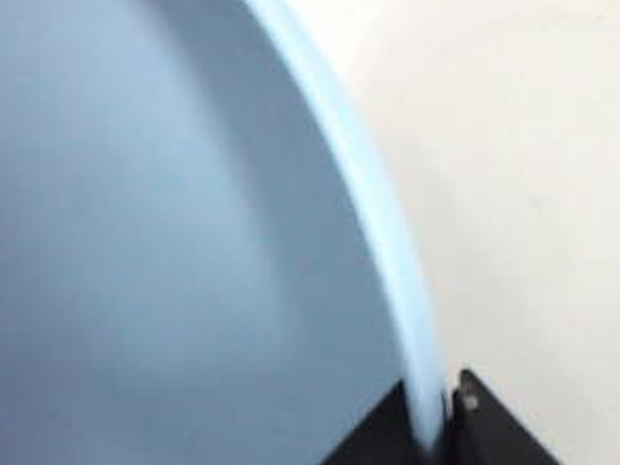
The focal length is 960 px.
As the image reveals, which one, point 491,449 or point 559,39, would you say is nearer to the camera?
point 491,449

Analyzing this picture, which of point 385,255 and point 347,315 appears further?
point 347,315

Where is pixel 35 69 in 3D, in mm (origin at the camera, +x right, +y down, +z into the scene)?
(-48, -29, 178)

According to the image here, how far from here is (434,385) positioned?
0.115 meters

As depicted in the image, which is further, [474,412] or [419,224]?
[419,224]

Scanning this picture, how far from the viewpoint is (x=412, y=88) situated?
0.846 feet

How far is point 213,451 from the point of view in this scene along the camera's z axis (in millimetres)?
171

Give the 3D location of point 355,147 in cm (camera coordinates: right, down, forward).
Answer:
(0.5, -1.0, 11.6)

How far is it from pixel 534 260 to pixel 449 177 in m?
0.032

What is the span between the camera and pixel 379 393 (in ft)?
0.465

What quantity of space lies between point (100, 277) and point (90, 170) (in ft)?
0.063

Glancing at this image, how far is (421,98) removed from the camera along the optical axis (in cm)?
25.7

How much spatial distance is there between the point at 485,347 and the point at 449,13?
0.089m

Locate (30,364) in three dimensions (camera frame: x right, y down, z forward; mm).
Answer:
(-53, 25, 197)

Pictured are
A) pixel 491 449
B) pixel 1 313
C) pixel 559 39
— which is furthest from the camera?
pixel 559 39

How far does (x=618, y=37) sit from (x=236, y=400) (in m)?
0.126

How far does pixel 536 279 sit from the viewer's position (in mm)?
247

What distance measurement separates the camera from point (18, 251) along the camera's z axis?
7.59 inches

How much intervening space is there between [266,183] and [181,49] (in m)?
0.026

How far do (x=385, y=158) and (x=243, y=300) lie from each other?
4.58 inches

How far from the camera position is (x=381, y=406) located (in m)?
0.119

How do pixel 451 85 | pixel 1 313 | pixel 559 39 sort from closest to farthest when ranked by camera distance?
pixel 1 313 < pixel 559 39 < pixel 451 85

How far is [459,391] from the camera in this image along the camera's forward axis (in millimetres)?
123
